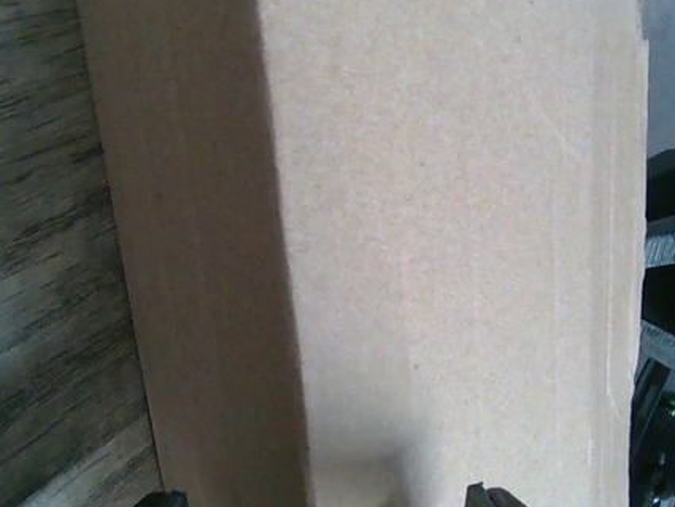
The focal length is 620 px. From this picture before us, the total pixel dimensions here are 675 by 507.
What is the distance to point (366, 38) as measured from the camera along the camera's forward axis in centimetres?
8.4

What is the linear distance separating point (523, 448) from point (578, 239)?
1.96 inches

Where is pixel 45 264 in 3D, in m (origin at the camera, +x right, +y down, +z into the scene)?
(-0.048, 0.002, 0.100)

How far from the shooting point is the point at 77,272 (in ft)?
0.343

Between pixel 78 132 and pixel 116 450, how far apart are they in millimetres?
57

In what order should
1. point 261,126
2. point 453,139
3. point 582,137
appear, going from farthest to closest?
point 582,137
point 453,139
point 261,126

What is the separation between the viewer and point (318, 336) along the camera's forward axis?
0.262ft

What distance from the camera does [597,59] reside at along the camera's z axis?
145mm

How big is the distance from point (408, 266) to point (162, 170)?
0.039m

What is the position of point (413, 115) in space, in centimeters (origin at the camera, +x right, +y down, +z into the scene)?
(1.1, -2.0, 9.3)

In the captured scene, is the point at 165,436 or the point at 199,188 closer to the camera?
the point at 199,188

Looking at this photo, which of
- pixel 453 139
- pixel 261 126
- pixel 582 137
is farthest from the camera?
pixel 582 137

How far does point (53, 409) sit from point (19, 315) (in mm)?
17

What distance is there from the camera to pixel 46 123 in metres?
0.100

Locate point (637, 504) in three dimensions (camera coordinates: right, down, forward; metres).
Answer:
(0.178, 0.148, 0.359)

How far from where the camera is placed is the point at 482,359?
11.4 cm

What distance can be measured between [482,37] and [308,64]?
0.043 meters

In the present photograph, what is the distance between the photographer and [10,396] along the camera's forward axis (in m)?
0.096

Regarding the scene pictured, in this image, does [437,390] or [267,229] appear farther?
[437,390]

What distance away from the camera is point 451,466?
108 millimetres

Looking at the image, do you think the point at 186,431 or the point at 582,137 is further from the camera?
the point at 582,137

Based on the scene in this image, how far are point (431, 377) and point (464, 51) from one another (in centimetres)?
5.3

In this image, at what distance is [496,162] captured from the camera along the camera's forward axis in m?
0.113
